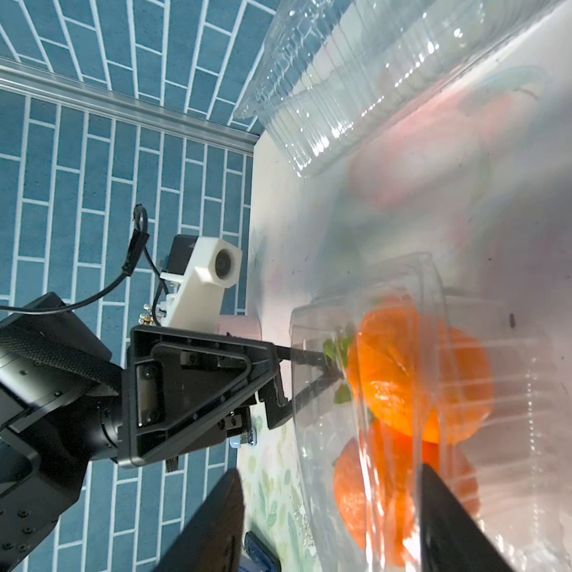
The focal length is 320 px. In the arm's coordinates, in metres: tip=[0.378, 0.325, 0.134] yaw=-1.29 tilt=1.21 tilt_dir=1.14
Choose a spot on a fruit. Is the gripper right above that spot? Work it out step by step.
Fruit: pixel (383, 539)
Spot straight below the gripper: (554, 440)
Gap right in the image ≈ -0.010 m
Gap up in the image ≈ -0.024 m
Image right, in the arm's axes = (cos(yaw), sin(yaw)) = (cos(-1.29), sin(-1.29)) = (0.277, -0.961)
Image up, in the arm's axes = (-sin(yaw), cos(yaw)) = (0.961, 0.277)
Move = gap right · image right + gap up · image up = -0.010 · (0.277, -0.961) + (-0.024) · (0.961, 0.277) = (-0.026, 0.003) m
Target = tip + move = (0.378, 0.325) + (-0.026, 0.003) = (0.352, 0.328) m
Length of the move = √((-0.026)² + 0.003²) = 0.026 m
Lined up (within 0.02 m)? 0.026 ≥ 0.02, so no
